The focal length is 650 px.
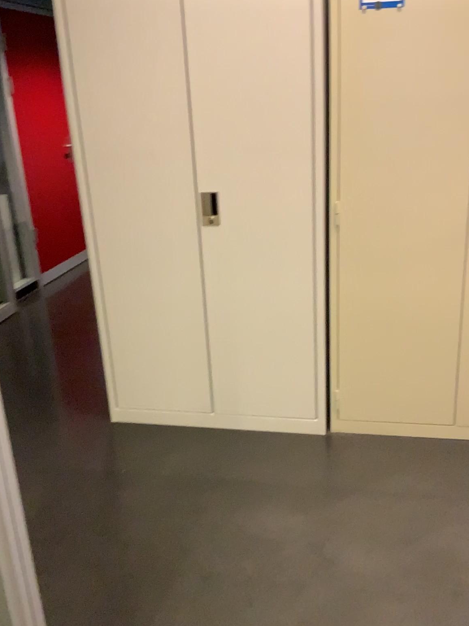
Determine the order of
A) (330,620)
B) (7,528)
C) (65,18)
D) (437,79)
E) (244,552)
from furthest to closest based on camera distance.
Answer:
(65,18), (437,79), (244,552), (330,620), (7,528)

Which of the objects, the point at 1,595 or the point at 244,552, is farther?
the point at 244,552

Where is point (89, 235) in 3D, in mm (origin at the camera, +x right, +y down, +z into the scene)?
(-600, -320, 2692)

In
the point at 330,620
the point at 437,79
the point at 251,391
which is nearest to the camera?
the point at 330,620

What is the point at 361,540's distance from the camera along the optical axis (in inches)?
84.3

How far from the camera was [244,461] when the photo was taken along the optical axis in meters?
2.65

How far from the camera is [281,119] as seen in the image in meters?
2.44

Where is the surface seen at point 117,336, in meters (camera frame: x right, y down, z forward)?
(-0.51, 0.10, 2.84)

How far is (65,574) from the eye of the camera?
203 cm

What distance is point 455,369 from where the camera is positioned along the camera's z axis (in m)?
2.64

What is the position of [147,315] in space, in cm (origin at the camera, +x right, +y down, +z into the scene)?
(-38, 1, 282)

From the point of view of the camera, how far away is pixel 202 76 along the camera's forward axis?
2.44 metres

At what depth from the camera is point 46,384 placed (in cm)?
344

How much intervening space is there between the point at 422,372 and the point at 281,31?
142cm

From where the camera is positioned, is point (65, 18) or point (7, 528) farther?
point (65, 18)

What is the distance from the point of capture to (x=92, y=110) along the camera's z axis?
256 centimetres

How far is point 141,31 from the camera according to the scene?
2.44 metres

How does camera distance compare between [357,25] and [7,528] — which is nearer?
[7,528]

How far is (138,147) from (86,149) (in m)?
0.23

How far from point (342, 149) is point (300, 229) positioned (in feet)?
1.10

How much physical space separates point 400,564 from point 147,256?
1.52 metres

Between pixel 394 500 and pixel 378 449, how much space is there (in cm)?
36

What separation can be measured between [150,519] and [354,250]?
1.27 metres
